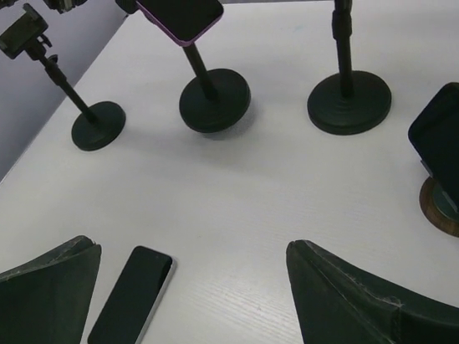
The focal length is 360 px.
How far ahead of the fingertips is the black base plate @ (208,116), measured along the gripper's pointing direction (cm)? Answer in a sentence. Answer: Along the gripper's pointing direction, the black base plate @ (208,116) lies ahead of the fingertips by 36.7 centimeters.
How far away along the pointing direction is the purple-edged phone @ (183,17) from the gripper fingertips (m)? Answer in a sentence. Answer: The approach-axis offset between the TCP and the purple-edged phone @ (183,17) is 0.292 meters.
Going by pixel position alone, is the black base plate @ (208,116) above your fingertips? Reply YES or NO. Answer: YES.
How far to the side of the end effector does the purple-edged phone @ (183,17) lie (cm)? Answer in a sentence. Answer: With respect to the gripper tips, the lateral displacement of the purple-edged phone @ (183,17) is 1.2 centimeters left.
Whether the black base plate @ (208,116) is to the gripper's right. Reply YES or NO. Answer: YES.
